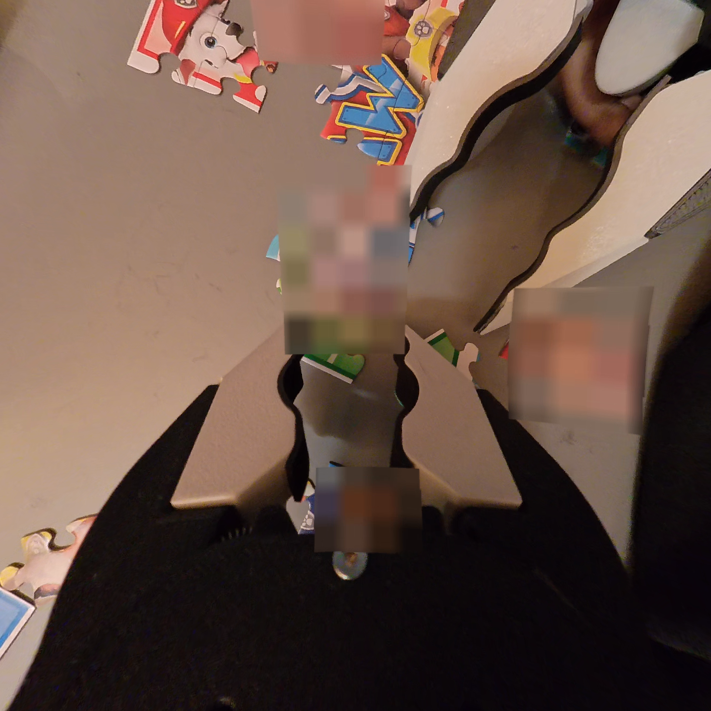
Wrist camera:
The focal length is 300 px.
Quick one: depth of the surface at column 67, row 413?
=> The surface at column 67, row 413 sits about 142 mm away.
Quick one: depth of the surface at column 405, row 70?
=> The surface at column 405, row 70 sits about 161 mm away.
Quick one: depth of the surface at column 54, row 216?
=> The surface at column 54, row 216 sits about 144 mm away.
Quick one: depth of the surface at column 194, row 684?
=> The surface at column 194, row 684 sits about 38 mm away.
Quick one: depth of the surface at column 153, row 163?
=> The surface at column 153, row 163 sits about 149 mm away.
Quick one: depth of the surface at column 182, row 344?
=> The surface at column 182, row 344 sits about 148 mm away.
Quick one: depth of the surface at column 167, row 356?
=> The depth is 147 mm.
